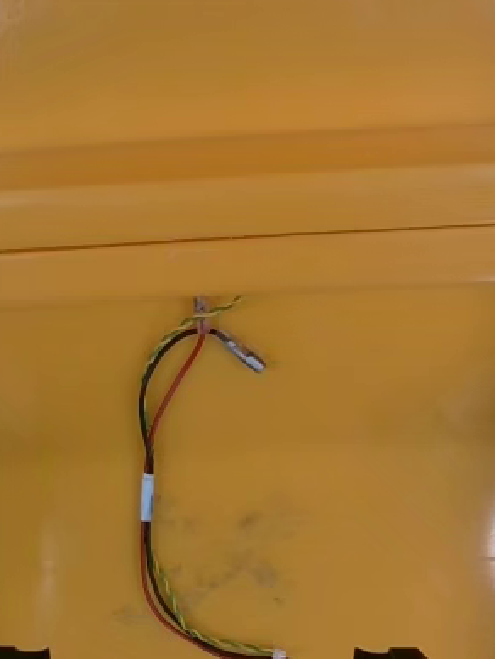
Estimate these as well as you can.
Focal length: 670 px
Say whether point (329,4) is located less than 9.6 centimetres from the camera that shot this.
(1) Yes
(2) No
Answer:
2
how far point (265,644) from point (97,503)
(1) 10.0 centimetres
(2) 14.4 centimetres
Answer:
1
Relative to the camera, is point (433,251) nearer than point (322,441)?
(1) Yes
(2) No
Answer:
1
What's the distance from my viewpoint to point (75,614)?
(1) 28.5 centimetres
(2) 14.9 centimetres
Answer:
1
So how far away from us is point (238,595) in this picture?
(1) 60.0 centimetres
(2) 41.2 centimetres
(3) 28.4 centimetres
(4) 19.5 centimetres
Answer:
3
Find the depth of point (265,644).
(1) 61.2 centimetres
(2) 29.3 centimetres
Answer:
2
Camera-to-point (97,503) range?
(1) 220.6 centimetres
(2) 109.1 centimetres
(3) 54.0 centimetres
(4) 26.7 centimetres
Answer:
4
